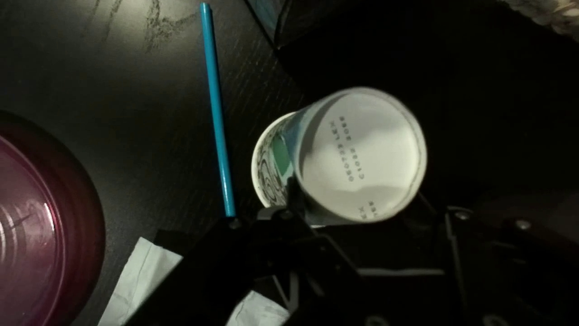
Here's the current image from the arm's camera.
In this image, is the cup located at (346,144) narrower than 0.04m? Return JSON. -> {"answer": false}
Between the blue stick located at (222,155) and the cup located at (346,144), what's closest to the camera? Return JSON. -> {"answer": "cup"}
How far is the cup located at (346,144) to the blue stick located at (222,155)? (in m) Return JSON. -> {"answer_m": 0.121}
